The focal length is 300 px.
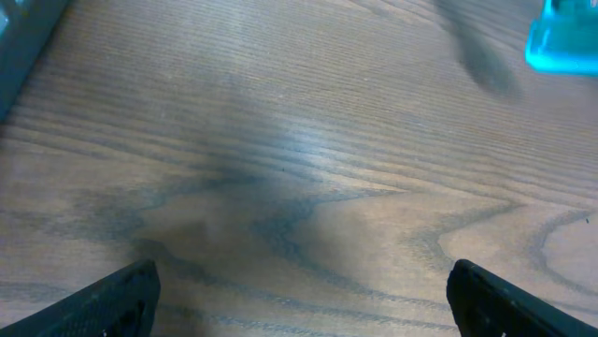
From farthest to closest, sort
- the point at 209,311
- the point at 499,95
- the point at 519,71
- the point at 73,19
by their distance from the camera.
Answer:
1. the point at 519,71
2. the point at 499,95
3. the point at 73,19
4. the point at 209,311

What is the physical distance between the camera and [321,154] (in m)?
0.215

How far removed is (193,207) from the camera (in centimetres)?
17.7

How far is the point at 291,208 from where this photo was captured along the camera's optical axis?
0.636 feet

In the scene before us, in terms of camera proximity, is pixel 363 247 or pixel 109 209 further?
pixel 363 247

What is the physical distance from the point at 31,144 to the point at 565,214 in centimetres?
39.6

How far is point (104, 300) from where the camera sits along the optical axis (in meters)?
0.075

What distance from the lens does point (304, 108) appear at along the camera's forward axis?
0.224 meters

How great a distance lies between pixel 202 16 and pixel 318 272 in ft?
0.663

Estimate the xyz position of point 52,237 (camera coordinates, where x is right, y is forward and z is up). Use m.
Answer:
(-0.126, 0.152, -0.035)

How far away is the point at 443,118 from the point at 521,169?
0.086 meters

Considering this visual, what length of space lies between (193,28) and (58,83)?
0.094 metres

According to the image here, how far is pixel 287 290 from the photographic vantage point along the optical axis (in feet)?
0.576

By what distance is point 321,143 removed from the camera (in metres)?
0.218

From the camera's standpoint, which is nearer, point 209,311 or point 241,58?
point 209,311

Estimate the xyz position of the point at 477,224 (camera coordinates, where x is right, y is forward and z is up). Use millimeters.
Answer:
(136, 232, -42)

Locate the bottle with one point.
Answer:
(562, 40)

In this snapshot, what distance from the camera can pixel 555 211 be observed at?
26.1 cm
